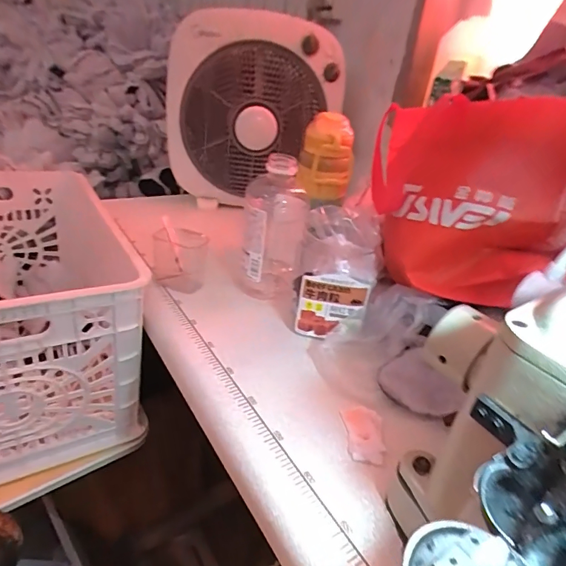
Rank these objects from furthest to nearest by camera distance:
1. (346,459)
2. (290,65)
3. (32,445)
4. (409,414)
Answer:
(290,65) → (32,445) → (409,414) → (346,459)

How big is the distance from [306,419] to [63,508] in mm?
710

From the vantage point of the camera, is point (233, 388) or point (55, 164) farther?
point (55, 164)

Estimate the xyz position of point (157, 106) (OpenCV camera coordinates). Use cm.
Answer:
(-34.4, -48.4, 116.9)

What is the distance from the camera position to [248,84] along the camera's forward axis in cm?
78.3

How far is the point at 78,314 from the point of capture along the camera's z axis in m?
0.496

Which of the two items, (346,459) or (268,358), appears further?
(268,358)

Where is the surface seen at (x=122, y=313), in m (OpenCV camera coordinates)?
(-0.200, 0.038, 0.530)

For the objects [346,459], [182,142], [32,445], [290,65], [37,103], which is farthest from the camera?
[37,103]

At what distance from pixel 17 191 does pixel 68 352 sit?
0.444 meters

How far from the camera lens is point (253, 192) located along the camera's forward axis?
1.952 ft

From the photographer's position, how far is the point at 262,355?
509 millimetres

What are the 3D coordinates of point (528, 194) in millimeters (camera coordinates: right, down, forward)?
(232, -83, 402)

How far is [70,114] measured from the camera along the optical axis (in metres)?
1.065

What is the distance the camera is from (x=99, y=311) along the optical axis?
0.512 m

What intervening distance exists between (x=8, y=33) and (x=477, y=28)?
1138mm

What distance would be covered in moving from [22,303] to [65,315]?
1.83 inches

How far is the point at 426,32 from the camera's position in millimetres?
755

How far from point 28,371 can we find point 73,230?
1.477ft

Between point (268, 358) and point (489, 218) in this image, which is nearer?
point (489, 218)

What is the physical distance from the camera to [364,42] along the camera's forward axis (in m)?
0.791

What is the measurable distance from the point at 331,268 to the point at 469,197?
16.6 cm

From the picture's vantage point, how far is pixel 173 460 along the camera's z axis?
86.2 centimetres
